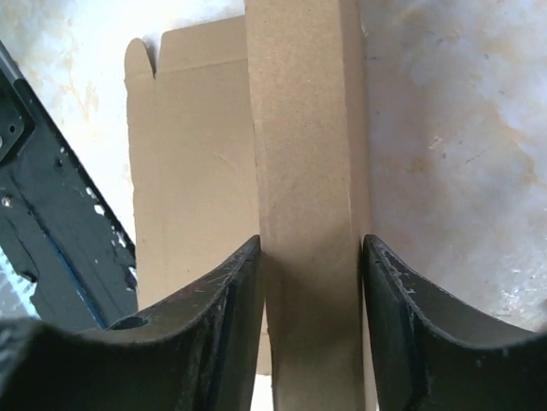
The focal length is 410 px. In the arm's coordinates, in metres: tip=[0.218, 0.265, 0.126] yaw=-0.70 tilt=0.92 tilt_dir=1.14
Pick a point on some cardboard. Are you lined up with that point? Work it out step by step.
Cardboard: pixel (301, 11)
Where the gripper would land, going straight down: (314, 243)
Error right in the picture ~ 0.005 m (measured in the arm's xy plane; from this camera angle, the point appears left of the landing spot)
Error up in the picture ~ 0.073 m
Picture right, in the arm's axes = (cos(yaw), sin(yaw)) = (cos(-0.70), sin(-0.70)) = (0.765, -0.644)
Picture up, in the arm's axes = (-sin(yaw), cos(yaw)) = (0.644, 0.765)
Move = error right * picture right + error up * picture up = 0.005 * (0.765, -0.644) + 0.073 * (0.644, 0.765) = (0.051, 0.053) m
Target = tip + move = (0.218, 0.265) + (0.051, 0.053) = (0.269, 0.318) m
Distance to move = sqrt(0.051**2 + 0.053**2) = 0.074 m
Lined up (within 0.02 m)? 0.074 >= 0.02, so no
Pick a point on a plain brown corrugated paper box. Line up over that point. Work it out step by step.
Plain brown corrugated paper box: pixel (190, 122)
Where the gripper would land, going straight down: (314, 243)
Error right in the picture ~ -0.137 m
Error up in the picture ~ 0.069 m
Picture right, in the arm's axes = (cos(yaw), sin(yaw)) = (cos(-0.70), sin(-0.70)) = (0.765, -0.644)
Picture up, in the arm's axes = (-sin(yaw), cos(yaw)) = (0.644, 0.765)
Move = error right * picture right + error up * picture up = -0.137 * (0.765, -0.644) + 0.069 * (0.644, 0.765) = (-0.060, 0.141) m
Target = tip + move = (0.218, 0.265) + (-0.060, 0.141) = (0.158, 0.406) m
Distance to move = sqrt((-0.060)**2 + 0.141**2) = 0.153 m
Lined up before moving (within 0.02 m)? 0.153 >= 0.02, so no
